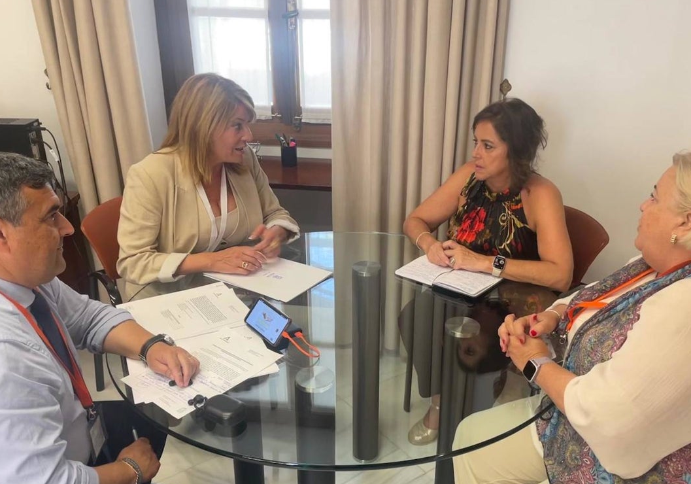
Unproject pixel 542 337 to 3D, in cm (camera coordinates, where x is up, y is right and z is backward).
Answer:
(-25, 52, -145)

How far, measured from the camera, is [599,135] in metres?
2.16

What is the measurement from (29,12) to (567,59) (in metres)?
2.35

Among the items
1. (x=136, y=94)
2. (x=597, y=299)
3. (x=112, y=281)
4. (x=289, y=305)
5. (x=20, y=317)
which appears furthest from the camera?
(x=136, y=94)

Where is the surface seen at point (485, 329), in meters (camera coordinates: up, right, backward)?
(-0.25, 0.39, -1.55)

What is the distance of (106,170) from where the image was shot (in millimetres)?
2553

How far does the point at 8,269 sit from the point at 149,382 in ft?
1.28

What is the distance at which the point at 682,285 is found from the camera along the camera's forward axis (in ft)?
3.30

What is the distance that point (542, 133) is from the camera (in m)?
1.96

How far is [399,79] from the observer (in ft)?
7.27

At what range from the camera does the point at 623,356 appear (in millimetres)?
1032

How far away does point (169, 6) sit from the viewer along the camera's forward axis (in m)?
2.76

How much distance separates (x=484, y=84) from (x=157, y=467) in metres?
1.73

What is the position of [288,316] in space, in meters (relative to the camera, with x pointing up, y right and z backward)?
(-0.22, -0.16, -1.59)

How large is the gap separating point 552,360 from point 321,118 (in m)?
1.94

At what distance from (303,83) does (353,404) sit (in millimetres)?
1926

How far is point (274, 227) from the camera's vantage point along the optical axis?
6.76 feet

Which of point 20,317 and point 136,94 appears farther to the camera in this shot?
point 136,94

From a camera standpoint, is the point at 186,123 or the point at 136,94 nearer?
the point at 186,123

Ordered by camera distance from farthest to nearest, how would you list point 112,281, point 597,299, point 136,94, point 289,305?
1. point 136,94
2. point 112,281
3. point 289,305
4. point 597,299

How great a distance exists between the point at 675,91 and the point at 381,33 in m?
1.13

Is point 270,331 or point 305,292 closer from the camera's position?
point 270,331

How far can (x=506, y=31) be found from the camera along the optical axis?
2.13 m
